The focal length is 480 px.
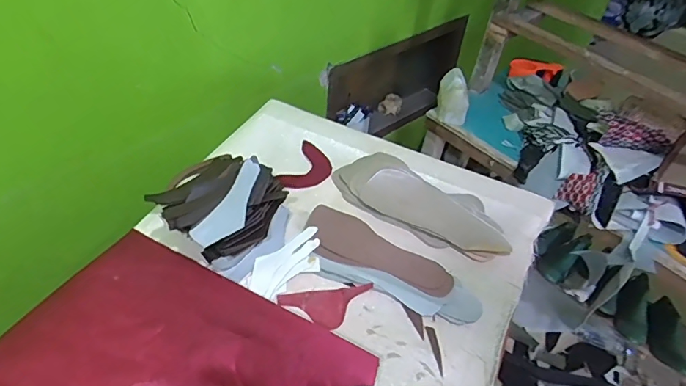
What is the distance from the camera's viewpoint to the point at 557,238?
1.406m

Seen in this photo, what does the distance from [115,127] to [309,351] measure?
67.2 cm

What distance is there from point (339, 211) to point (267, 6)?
0.602m

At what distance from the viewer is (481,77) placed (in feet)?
4.249

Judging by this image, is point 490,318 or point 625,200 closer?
point 490,318

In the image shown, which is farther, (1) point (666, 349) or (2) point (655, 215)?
(1) point (666, 349)

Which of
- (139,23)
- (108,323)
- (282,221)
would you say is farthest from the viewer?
(139,23)

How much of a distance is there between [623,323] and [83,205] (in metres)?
1.340

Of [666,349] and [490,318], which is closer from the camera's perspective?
[490,318]

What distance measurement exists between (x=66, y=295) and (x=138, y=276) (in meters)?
0.108

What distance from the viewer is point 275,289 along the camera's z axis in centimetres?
71.5

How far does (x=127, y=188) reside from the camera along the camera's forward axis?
3.448 ft

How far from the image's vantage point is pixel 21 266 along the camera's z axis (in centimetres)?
104.8

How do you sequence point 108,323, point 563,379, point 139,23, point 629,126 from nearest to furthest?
point 108,323 < point 139,23 < point 629,126 < point 563,379

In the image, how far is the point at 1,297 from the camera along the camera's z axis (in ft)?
3.489

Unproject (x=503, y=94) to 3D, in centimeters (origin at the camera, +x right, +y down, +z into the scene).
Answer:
(43.2, -26.6, 128.8)

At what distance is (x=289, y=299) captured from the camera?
2.334 feet

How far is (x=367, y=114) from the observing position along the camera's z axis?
1675 millimetres

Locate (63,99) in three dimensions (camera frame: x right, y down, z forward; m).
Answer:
(-0.541, -0.181, 0.923)

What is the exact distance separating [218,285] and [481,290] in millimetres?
401

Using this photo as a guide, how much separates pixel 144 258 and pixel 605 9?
1.066 metres

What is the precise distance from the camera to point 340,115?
64.17 inches

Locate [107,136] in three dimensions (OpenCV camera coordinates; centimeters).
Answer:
(-49.0, -11.8, 99.3)
